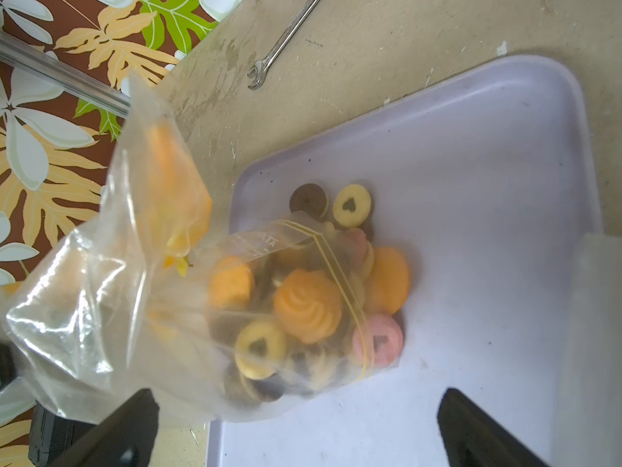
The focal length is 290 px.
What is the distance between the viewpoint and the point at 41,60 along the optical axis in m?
0.560

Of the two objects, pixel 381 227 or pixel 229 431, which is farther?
pixel 229 431

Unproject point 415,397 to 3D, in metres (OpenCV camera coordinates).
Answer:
(0.060, 0.089, 0.169)

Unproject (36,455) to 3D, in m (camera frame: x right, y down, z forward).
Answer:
(-0.437, 0.329, 0.427)

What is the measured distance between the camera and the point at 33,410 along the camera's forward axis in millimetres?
520

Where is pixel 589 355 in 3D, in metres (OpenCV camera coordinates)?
(0.120, 0.049, 0.130)

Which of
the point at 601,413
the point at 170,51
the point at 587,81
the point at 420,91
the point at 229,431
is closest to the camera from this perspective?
the point at 601,413

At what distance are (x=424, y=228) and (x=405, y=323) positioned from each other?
0.183 feet

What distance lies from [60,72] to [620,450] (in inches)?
35.11

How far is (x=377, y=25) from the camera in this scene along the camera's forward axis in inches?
9.57

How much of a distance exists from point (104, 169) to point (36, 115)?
0.145m

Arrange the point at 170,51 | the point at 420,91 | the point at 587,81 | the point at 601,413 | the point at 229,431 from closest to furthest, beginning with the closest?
the point at 601,413 → the point at 587,81 → the point at 420,91 → the point at 229,431 → the point at 170,51

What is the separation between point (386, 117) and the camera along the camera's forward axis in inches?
8.37

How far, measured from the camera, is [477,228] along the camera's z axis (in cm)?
16.6

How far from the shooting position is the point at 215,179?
0.361 metres

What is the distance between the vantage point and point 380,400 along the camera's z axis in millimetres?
181

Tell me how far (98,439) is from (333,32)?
311 mm

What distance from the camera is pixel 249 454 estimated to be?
23.8 cm

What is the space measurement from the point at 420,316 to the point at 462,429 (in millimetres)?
95

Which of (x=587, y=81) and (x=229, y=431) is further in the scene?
(x=229, y=431)

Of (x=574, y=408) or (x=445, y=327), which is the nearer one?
(x=574, y=408)

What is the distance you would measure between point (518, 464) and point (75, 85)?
850mm

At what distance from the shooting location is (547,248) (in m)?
0.146
